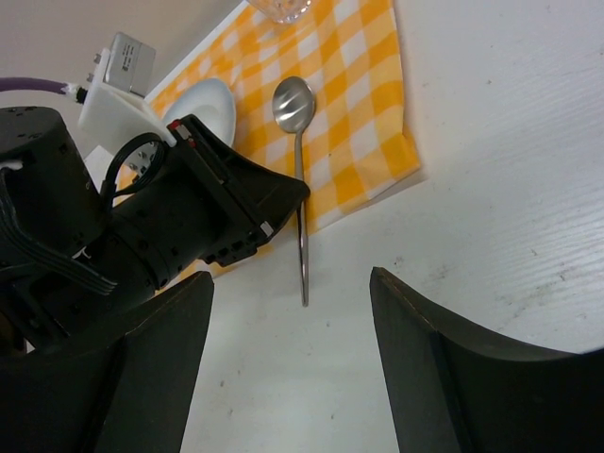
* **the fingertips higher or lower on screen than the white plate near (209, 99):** lower
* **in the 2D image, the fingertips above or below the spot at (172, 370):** above
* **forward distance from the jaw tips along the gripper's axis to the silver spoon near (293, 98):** 23 centimetres
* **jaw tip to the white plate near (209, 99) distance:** 34 centimetres
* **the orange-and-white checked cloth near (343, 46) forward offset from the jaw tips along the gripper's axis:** 26 centimetres
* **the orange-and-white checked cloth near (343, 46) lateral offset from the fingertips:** right by 4 centimetres
